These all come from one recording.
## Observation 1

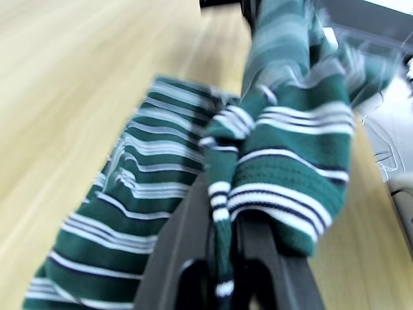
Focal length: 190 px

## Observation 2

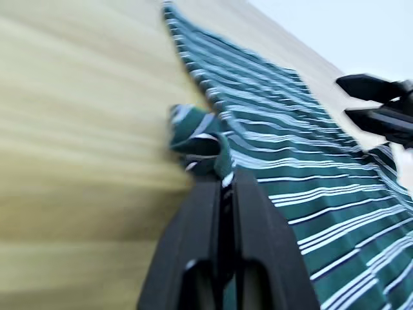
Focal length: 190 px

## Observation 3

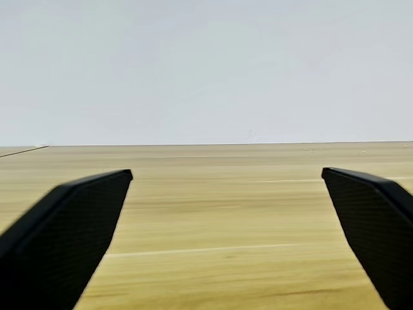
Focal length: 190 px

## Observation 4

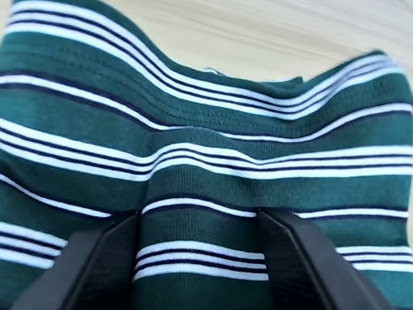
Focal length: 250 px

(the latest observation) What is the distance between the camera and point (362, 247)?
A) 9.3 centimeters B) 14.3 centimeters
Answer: A) 9.3 centimeters
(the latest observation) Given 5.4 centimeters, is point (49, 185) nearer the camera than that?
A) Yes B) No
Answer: B) No
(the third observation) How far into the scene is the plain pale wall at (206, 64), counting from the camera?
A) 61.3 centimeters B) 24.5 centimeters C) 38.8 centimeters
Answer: A) 61.3 centimeters
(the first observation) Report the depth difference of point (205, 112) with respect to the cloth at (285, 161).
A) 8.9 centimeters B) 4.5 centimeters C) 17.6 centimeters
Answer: C) 17.6 centimeters
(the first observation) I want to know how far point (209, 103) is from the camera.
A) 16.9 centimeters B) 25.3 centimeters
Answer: B) 25.3 centimeters
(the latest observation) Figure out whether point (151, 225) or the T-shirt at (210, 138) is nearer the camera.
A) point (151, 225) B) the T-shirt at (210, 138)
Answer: A) point (151, 225)
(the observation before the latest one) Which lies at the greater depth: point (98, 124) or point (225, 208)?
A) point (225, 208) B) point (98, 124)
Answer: B) point (98, 124)
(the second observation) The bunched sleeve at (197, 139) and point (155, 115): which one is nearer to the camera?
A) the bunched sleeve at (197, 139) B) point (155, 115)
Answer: A) the bunched sleeve at (197, 139)
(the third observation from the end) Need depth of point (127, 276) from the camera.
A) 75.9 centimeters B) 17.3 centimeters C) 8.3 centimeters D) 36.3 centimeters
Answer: C) 8.3 centimeters
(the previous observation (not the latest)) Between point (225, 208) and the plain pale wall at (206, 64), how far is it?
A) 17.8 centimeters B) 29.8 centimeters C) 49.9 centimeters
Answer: C) 49.9 centimeters
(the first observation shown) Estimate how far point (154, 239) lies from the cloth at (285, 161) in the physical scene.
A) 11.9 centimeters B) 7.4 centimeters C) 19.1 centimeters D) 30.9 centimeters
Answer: A) 11.9 centimeters
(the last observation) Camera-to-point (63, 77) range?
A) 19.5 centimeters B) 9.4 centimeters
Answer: B) 9.4 centimeters
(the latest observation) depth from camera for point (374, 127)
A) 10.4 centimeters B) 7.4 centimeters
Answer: A) 10.4 centimeters
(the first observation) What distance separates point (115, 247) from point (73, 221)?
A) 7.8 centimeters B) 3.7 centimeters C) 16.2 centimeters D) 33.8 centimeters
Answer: B) 3.7 centimeters
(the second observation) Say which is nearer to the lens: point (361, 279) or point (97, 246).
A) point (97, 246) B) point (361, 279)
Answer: A) point (97, 246)
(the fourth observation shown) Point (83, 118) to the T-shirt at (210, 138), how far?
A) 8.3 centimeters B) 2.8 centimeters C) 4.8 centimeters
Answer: C) 4.8 centimeters
